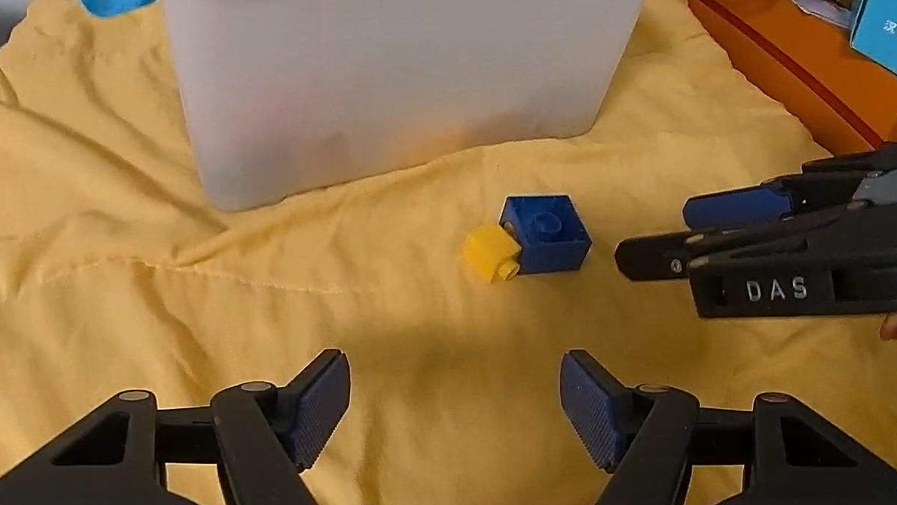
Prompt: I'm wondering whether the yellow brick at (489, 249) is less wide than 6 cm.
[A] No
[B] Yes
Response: [B] Yes

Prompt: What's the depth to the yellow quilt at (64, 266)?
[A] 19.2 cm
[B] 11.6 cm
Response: [A] 19.2 cm

